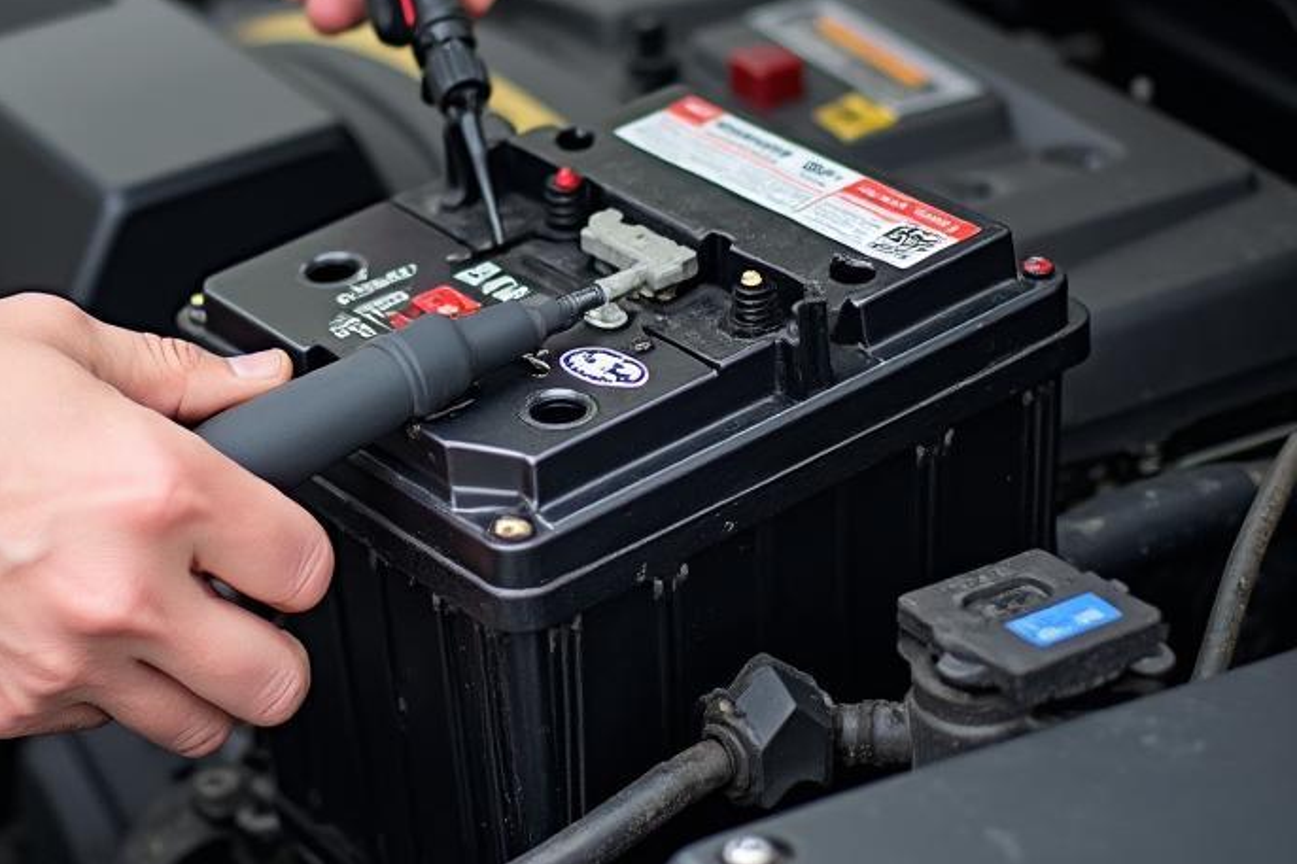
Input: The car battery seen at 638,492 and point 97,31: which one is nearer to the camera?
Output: The car battery seen at 638,492.
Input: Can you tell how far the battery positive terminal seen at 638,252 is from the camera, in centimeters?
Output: It's about 97.2 cm away.
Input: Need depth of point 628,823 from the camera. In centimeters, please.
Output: It's about 91.2 cm away.
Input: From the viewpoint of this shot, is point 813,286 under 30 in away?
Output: no
